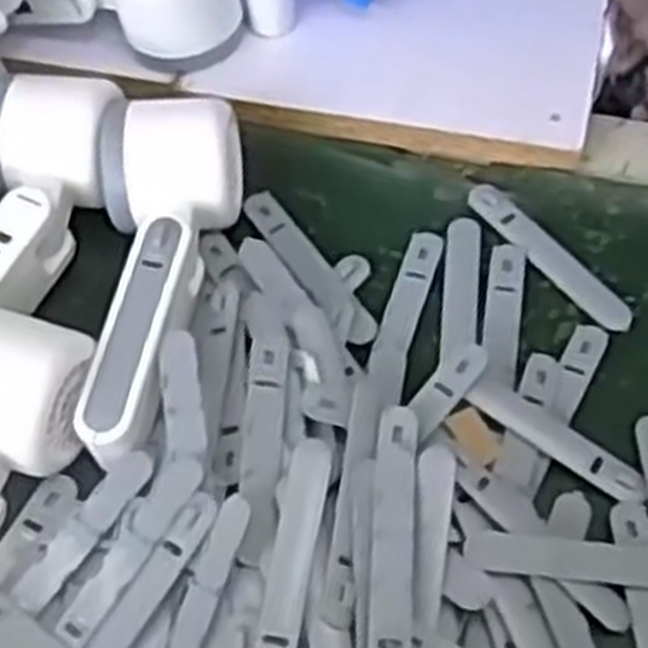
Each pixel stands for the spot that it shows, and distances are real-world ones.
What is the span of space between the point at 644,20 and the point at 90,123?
0.269 metres

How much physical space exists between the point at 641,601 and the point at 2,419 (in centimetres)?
24.8

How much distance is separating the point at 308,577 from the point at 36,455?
116 mm

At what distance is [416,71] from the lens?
1.816 ft

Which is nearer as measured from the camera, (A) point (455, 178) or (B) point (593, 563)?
(B) point (593, 563)

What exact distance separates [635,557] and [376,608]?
100 mm

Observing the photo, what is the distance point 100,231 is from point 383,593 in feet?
0.730

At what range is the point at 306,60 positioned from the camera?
0.560 m

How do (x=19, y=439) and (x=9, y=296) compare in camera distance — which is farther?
(x=9, y=296)

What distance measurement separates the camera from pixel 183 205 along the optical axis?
49.1 cm

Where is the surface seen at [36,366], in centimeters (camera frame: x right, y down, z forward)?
(-10.8, 1.6, 43.6)

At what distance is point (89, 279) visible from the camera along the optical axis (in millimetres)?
524

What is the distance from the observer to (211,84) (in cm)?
55.7

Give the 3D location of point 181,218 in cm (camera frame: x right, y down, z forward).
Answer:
(-6.0, -4.5, 49.1)

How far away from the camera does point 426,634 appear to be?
15.70 inches

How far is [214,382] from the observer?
46.5 cm

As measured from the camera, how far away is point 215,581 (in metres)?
0.415

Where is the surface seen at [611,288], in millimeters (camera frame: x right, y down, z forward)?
(127, -16, 498)

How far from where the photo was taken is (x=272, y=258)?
1.651ft

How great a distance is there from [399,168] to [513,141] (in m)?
0.055
